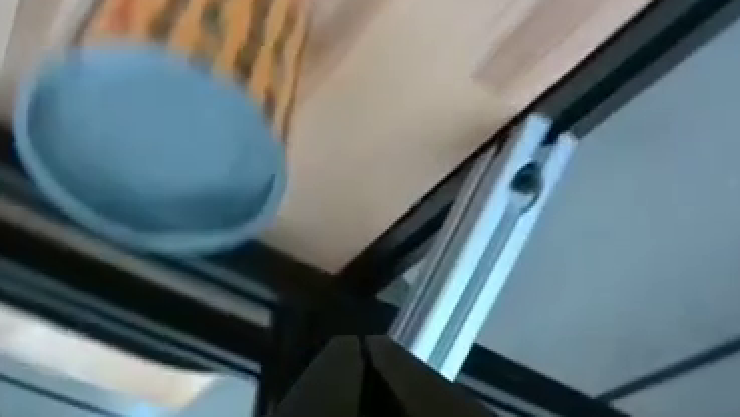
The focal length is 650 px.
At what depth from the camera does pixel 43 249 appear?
0.776ft

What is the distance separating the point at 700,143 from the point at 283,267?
50.1 cm

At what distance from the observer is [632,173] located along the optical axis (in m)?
0.656

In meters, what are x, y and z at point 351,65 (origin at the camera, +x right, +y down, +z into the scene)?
(-0.006, -0.042, 0.196)

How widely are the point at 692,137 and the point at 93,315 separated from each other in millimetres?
549

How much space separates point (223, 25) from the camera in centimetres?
14.0

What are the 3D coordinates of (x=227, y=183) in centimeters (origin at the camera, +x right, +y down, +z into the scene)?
(-3.5, -0.6, 15.6)

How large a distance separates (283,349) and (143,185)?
0.113m

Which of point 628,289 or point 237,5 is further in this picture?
point 628,289

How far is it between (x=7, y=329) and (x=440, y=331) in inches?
8.17

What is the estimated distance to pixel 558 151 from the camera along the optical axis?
0.689 feet

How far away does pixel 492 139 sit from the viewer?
0.215 meters

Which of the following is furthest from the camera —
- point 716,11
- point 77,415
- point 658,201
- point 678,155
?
point 658,201

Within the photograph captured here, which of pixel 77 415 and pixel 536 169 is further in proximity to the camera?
pixel 77 415

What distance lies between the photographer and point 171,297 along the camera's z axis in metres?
0.257

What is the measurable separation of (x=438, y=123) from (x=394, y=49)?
0.031 metres

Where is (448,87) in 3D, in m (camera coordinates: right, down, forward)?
(0.022, -0.036, 0.200)

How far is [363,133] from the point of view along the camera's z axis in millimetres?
214

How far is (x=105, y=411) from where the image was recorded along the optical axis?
357 millimetres

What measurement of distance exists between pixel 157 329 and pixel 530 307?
0.639 metres

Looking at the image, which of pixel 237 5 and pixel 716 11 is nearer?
pixel 237 5

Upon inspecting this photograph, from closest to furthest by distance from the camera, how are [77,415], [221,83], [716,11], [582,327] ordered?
[221,83] < [716,11] < [77,415] < [582,327]

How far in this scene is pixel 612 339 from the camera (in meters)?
0.877
